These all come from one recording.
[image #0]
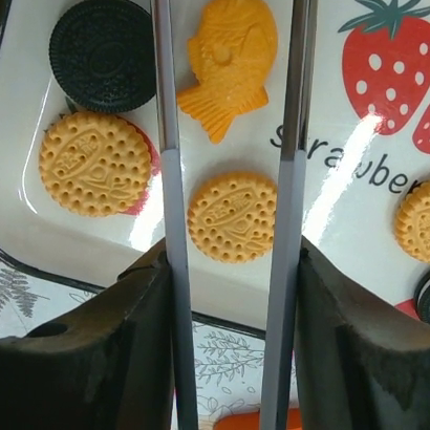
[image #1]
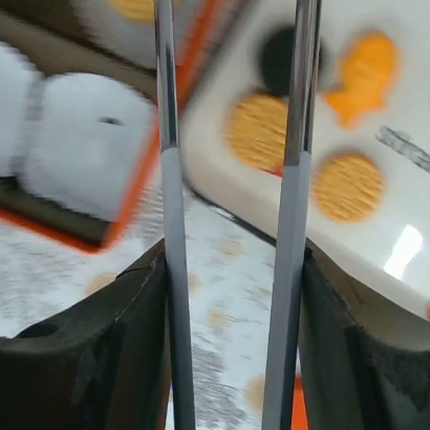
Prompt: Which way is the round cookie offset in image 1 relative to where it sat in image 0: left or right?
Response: Right.

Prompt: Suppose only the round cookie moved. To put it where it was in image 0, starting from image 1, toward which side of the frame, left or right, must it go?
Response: Left.

